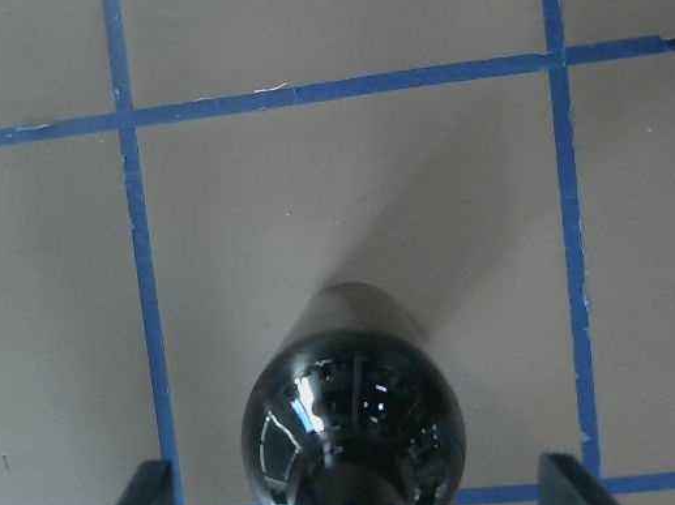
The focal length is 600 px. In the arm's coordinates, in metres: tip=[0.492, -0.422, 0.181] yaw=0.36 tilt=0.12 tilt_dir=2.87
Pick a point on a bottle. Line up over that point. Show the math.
Bottle: pixel (351, 424)
Spot straight below the gripper: (352, 469)
Error right in the image ≈ 0.000 m
Error up in the image ≈ 0.008 m
Image right, in the arm's axes = (cos(yaw), sin(yaw)) = (cos(0.36), sin(0.36)) = (0.936, 0.352)
Image up, in the arm's axes = (-sin(yaw), cos(yaw)) = (-0.352, 0.936)
Move = error right × image right + error up × image up = 0.000 × (0.936, 0.352) + 0.008 × (-0.352, 0.936) = (-0.003, 0.007) m
New position = tip + move = (0.492, -0.422) + (-0.003, 0.007) = (0.489, -0.415) m
Length of the move = √((-0.003)² + 0.007²) = 0.008 m
Already lined up (within 0.02 m)? 0.008 < 0.02, so yes
